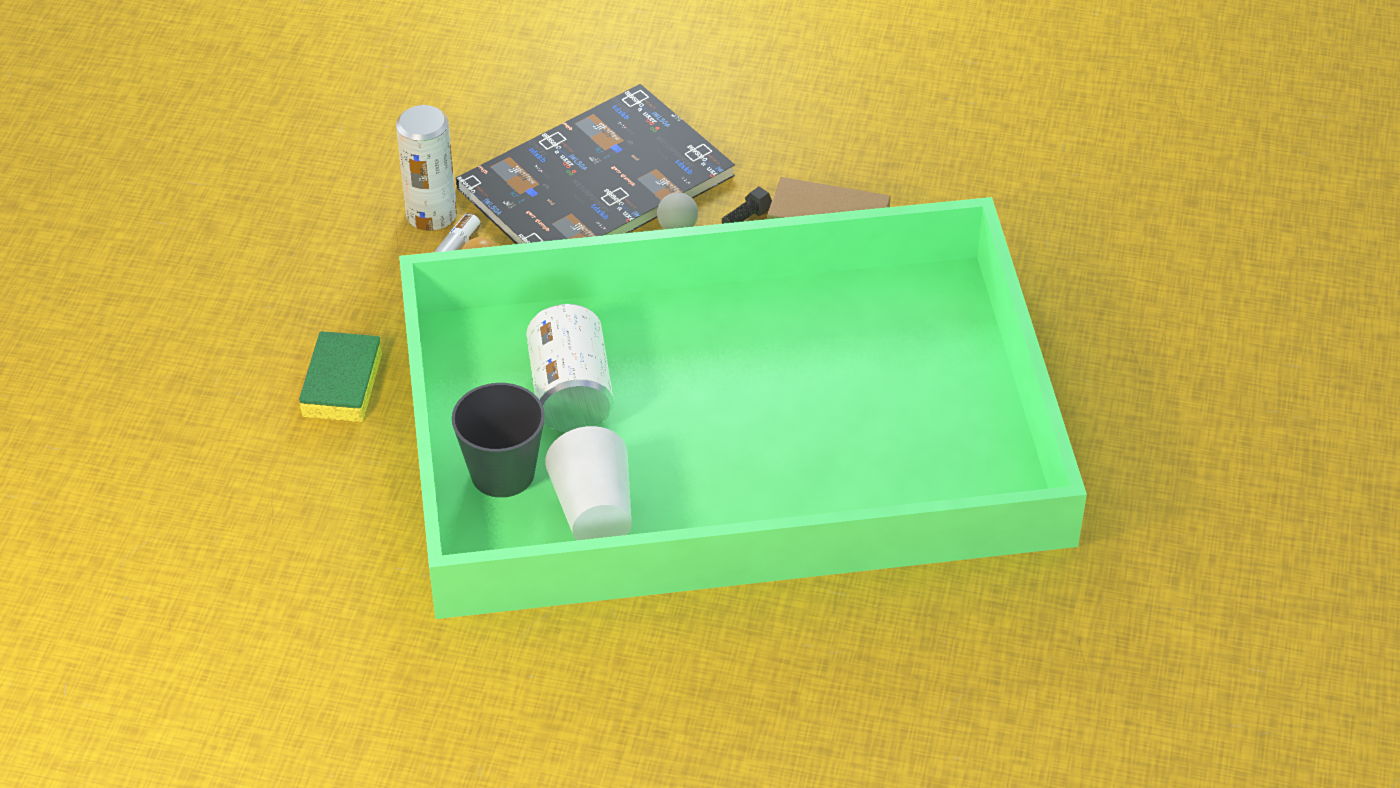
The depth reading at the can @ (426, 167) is 8.8 ft.
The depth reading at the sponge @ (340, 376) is 8.5 ft.
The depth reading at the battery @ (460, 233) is 8.9 ft.
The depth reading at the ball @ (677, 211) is 8.9 ft.
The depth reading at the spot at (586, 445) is 8.0 ft.
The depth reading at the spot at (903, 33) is 9.8 ft.
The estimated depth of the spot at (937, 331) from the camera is 8.7 ft.
